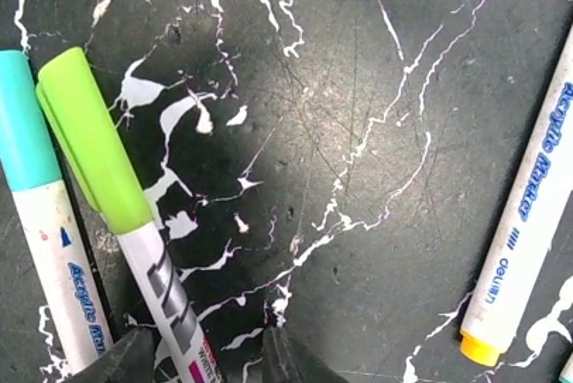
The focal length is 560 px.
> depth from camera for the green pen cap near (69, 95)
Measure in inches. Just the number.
4.8
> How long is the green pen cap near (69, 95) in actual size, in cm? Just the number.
4.1
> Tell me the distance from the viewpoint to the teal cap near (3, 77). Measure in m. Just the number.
0.122
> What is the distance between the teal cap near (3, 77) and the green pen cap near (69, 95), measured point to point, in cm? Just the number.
1.5
